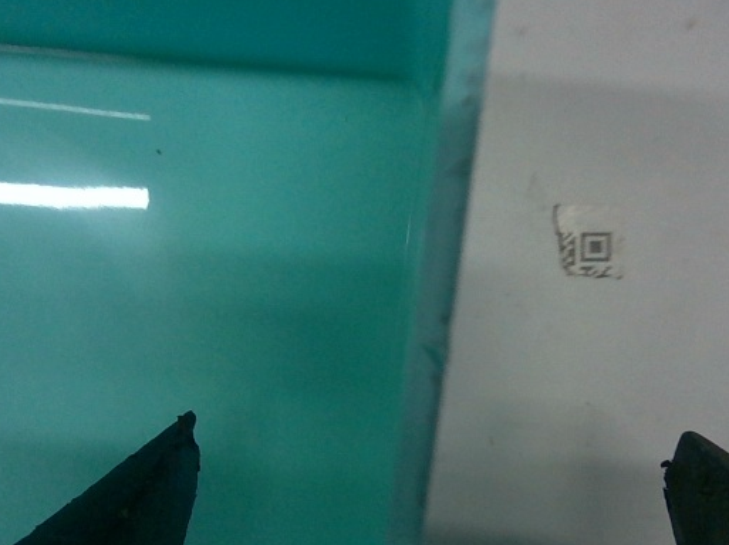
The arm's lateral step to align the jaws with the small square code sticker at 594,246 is 1.8 inches to the right.
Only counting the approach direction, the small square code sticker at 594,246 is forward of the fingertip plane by 2.5 inches.
